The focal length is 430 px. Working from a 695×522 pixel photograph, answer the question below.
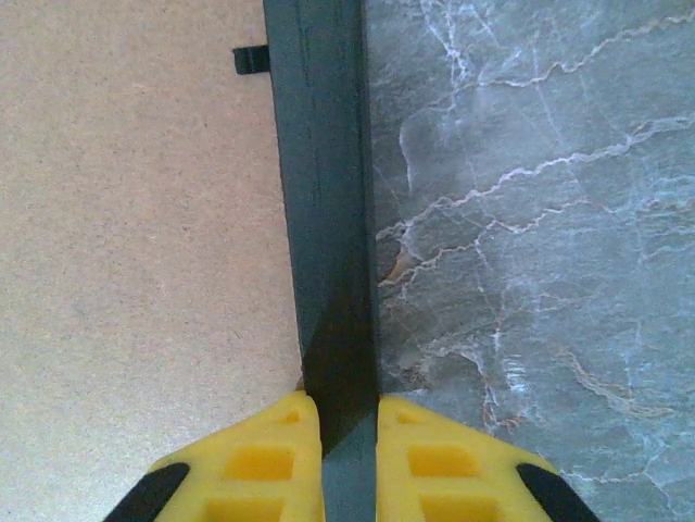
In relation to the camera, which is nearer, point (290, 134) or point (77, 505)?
point (290, 134)

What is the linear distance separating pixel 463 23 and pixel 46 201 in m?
0.096

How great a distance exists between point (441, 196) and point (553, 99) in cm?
2.7

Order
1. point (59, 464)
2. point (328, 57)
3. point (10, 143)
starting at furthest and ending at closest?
1. point (59, 464)
2. point (10, 143)
3. point (328, 57)

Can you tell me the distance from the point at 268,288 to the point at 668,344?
3.51 inches

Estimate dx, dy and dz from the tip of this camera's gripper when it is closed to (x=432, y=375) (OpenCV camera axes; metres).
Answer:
(0.019, -0.007, 0.007)

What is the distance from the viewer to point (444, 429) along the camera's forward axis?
7.5cm

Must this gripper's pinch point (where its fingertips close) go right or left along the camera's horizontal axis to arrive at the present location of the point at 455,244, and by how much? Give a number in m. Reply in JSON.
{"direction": "right", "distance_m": 0.021}

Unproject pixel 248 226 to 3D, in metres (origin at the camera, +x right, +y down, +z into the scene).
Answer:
(-0.023, -0.007, 0.093)

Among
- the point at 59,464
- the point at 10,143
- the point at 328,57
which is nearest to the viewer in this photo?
the point at 328,57

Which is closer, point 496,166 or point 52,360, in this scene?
point 496,166

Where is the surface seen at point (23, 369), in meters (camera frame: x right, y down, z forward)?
(-0.087, 0.030, 0.111)

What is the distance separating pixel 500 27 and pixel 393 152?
0.095ft

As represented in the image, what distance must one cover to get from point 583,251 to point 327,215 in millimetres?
54

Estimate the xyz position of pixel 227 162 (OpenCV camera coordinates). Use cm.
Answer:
(-2.6, -2.0, 8.9)

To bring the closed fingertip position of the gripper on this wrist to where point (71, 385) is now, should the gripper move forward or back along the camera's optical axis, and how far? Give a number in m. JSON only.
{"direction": "forward", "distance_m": 0.018}

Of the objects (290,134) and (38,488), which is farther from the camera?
(38,488)

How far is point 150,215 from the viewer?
0.094m

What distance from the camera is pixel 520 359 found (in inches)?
3.80

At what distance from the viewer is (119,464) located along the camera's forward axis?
0.119 meters

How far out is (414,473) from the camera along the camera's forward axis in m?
0.069

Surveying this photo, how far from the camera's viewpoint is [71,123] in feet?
0.292

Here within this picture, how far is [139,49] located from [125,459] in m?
0.106

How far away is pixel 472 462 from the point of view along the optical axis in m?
0.068

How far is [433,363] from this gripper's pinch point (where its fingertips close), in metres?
0.022

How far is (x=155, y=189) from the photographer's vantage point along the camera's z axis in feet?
0.302

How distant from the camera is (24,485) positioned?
0.125 meters
